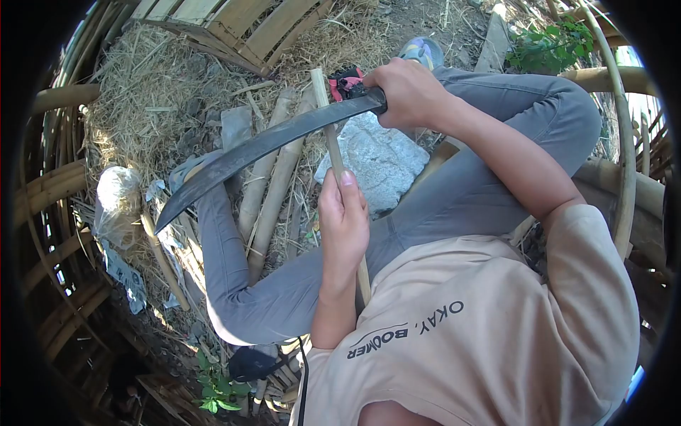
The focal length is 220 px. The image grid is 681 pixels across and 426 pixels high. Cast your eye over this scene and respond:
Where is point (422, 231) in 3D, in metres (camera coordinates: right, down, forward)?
(0.124, 0.018, 0.341)

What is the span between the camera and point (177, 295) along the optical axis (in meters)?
0.685

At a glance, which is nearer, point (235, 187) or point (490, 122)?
point (490, 122)

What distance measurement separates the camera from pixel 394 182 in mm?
466

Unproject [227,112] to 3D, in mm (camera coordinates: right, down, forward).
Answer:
(-339, -306, 499)

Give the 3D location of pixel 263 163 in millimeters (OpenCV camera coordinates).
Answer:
(-208, -141, 507)

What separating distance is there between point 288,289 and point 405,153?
1.211 ft

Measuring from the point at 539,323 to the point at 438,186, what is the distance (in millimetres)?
289

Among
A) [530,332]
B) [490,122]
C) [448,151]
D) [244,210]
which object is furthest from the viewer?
[244,210]

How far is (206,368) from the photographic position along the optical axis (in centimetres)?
68.6

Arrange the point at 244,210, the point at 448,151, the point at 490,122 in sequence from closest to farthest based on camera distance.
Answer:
the point at 490,122 → the point at 448,151 → the point at 244,210

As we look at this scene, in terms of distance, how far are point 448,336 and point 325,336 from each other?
229 millimetres

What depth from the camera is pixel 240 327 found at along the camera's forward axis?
1.254 feet

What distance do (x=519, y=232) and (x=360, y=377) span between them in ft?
1.745

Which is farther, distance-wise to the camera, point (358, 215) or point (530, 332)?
point (358, 215)

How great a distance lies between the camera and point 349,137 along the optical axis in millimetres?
443

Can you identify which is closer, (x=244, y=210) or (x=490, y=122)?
(x=490, y=122)

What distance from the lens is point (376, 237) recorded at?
0.381 meters

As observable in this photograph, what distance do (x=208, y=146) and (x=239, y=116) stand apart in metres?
0.135

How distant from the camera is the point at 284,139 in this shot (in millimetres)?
197

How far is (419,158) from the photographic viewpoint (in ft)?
1.460

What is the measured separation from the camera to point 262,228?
55.8cm

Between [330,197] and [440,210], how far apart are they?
18.5cm
